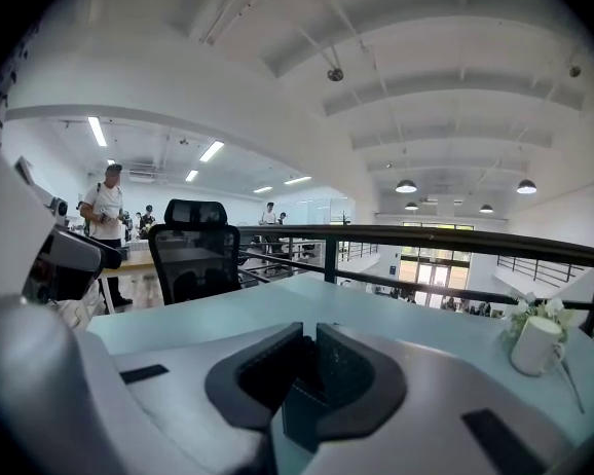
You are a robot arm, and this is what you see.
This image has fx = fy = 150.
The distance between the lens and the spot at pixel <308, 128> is 2.9m.
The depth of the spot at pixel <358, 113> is 2.9m.
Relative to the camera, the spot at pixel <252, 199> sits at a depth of 5.7m.
